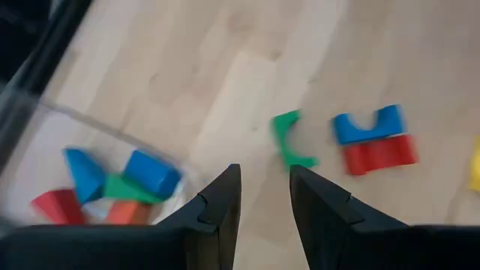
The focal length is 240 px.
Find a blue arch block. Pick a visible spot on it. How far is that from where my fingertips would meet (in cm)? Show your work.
Where the fingertips would meet: pixel (264, 180), depth: about 11.0 cm
Blue arch block: pixel (87, 172), depth: about 25.0 cm
Forward = object depth - fingertip depth = 25.0 - 11.0 = 14.0 cm
Right of the fingertips: about -17.1 cm
Down from the fingertips: about 1.7 cm
Straight-line distance = sqrt(forward^2 + right^2 + down^2) = sqrt(14.0^2 + (-17.1)^2 + 1.7^2) = 22.2 cm
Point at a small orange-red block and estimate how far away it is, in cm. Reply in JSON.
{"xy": [57, 205], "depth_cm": 25.3}
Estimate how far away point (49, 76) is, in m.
0.301
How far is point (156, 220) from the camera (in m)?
0.273
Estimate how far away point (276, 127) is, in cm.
25.0
